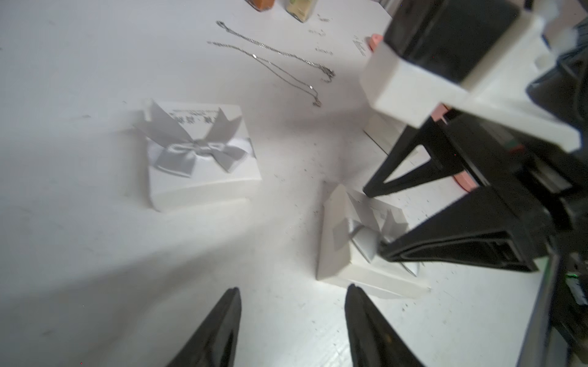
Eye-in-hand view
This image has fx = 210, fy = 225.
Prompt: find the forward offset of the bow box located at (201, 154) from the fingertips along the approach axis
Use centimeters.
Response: 7.7 cm.

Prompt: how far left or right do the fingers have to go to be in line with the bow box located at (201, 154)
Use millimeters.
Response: Left 65 mm.

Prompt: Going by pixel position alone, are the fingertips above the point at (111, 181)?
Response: No.

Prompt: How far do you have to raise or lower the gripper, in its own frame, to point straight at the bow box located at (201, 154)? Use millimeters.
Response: Up 36 mm.

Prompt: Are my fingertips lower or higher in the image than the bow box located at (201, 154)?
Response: Lower.

